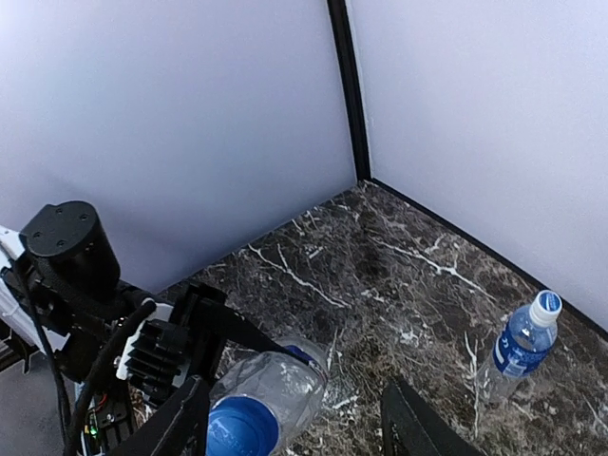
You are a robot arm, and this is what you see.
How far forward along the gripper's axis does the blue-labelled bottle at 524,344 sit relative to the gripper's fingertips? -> 0.124 metres
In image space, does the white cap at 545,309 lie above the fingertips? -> yes
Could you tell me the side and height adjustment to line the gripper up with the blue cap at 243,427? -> 0.020 metres to the left; 0.030 metres down
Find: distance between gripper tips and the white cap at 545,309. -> 0.279 metres
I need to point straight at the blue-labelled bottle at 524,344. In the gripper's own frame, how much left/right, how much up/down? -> 0.234 metres to the right; 0.132 metres down
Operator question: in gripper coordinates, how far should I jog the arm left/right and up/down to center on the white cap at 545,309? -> 0.237 metres to the right; 0.084 metres down
